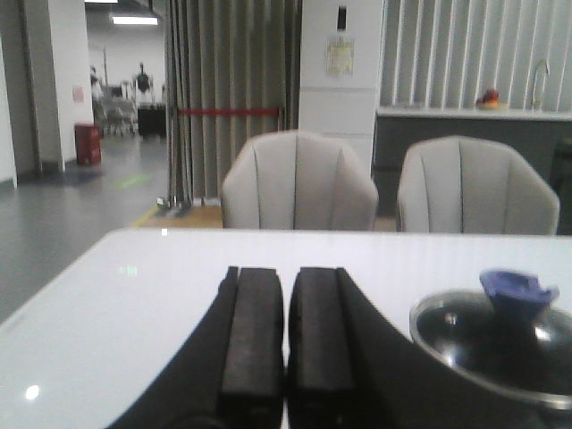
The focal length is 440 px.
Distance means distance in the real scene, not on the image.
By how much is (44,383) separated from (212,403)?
1.543 feet

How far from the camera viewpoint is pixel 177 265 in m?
0.745

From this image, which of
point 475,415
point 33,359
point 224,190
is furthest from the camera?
point 224,190

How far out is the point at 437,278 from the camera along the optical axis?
0.728 metres

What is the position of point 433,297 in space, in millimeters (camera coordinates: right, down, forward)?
(147, 103, 442)

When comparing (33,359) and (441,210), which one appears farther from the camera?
(441,210)

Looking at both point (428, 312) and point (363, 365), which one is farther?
point (428, 312)

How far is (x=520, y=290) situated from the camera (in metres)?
0.355

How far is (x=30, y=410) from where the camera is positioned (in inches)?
15.91

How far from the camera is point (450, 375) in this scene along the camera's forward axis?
7.0 centimetres

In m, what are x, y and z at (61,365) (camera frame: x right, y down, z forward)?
(-0.242, 0.183, 0.474)

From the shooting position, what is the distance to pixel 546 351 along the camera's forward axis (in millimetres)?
347

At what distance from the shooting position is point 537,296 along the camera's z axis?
13.70 inches

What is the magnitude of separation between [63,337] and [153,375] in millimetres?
143

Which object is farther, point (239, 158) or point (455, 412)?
point (239, 158)

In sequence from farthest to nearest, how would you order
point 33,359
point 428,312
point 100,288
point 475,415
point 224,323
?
1. point 100,288
2. point 33,359
3. point 428,312
4. point 224,323
5. point 475,415

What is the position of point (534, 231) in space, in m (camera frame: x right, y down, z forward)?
(0.750, 0.110, 1.340)

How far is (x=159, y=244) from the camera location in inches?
33.26

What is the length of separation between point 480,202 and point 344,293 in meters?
1.458

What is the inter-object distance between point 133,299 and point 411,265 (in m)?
0.465

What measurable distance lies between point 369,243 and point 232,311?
32.47 inches

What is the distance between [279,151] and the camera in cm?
145.0

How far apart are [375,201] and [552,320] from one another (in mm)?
957
